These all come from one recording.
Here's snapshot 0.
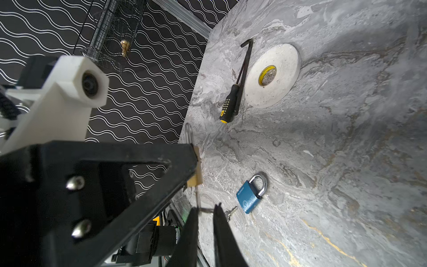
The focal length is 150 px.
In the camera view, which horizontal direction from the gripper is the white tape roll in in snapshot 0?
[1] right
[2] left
1
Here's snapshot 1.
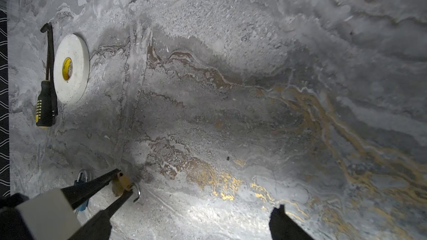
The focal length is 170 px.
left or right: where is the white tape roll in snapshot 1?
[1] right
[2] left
2
